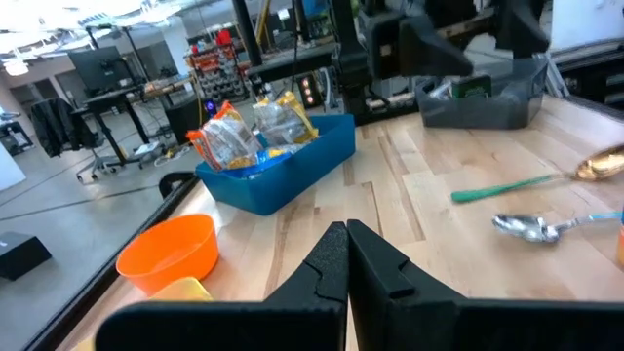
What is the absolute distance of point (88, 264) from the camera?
228.1 cm

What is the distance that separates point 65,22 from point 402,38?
5695 millimetres

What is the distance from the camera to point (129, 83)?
13.243 ft

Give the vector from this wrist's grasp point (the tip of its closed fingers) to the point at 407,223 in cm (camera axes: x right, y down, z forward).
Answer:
(9.7, 3.4, 25.9)

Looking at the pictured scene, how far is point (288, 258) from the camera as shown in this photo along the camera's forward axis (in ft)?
1.21

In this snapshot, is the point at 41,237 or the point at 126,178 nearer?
the point at 41,237

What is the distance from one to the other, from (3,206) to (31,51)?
7.102ft

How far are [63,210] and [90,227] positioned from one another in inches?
36.92

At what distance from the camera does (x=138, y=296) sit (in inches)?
14.82

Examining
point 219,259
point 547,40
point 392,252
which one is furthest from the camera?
point 219,259

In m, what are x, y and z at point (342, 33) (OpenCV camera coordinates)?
(0.056, -0.293, 0.638)

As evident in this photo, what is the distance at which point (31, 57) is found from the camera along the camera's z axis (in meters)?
4.39

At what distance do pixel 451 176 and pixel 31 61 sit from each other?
236.53 inches

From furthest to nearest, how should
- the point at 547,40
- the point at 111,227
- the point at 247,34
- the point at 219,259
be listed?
the point at 111,227 → the point at 247,34 → the point at 219,259 → the point at 547,40

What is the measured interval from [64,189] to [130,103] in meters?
1.51

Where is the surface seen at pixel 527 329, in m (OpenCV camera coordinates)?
(0.024, 0.017, 0.035)

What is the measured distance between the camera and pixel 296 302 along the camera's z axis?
0.06 m

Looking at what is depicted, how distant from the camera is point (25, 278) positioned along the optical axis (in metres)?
2.35

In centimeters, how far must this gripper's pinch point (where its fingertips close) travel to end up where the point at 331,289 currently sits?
4.9

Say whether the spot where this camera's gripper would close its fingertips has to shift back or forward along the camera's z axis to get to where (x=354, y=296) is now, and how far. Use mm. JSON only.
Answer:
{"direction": "back", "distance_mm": 23}

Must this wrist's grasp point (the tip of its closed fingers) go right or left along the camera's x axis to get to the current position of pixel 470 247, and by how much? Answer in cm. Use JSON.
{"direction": "right", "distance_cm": 14.3}

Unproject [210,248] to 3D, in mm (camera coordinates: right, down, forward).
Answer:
(-125, 83, 376)

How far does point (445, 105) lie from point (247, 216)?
38.6cm

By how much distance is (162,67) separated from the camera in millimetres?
4791

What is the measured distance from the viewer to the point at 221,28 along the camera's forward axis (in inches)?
191.41

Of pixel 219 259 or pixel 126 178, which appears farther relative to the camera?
pixel 126 178

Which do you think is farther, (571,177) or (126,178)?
(126,178)
